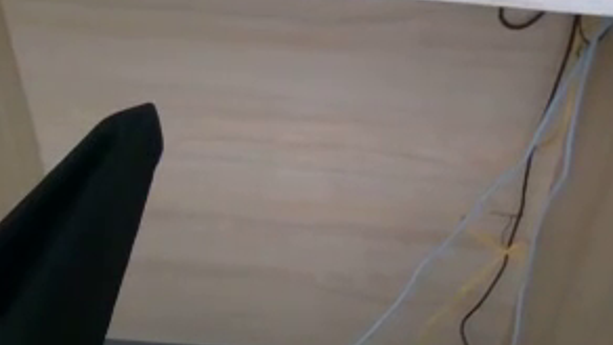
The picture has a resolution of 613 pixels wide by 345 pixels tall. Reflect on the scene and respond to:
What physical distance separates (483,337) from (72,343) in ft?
3.711

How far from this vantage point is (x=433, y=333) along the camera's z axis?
1158mm

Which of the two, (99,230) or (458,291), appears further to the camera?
(458,291)

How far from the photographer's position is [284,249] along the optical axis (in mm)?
1083

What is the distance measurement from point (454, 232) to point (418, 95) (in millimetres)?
243

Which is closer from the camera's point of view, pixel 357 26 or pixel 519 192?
pixel 357 26

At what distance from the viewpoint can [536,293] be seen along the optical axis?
3.208 ft

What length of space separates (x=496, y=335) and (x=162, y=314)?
22.59 inches

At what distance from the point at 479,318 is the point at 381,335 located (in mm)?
172

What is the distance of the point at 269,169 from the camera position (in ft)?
3.212

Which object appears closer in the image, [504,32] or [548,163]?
[504,32]

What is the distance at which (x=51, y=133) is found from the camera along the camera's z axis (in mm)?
979

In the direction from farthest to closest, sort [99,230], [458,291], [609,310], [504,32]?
1. [458,291]
2. [504,32]
3. [609,310]
4. [99,230]

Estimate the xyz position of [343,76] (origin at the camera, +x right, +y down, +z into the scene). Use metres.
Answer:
(0.045, -0.120, 0.866)

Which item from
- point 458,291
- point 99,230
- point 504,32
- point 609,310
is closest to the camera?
point 99,230

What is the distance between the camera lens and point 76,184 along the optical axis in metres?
0.107

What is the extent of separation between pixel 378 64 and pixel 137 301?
0.632 meters

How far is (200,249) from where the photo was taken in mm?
1104

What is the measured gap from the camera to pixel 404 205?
3.265 feet

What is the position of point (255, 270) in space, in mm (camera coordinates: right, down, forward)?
(-83, 158, 1124)

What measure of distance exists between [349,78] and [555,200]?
328 millimetres

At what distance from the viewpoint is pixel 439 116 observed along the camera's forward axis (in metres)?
0.889

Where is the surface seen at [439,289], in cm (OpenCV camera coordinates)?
(21.0, 18.7, 108.4)
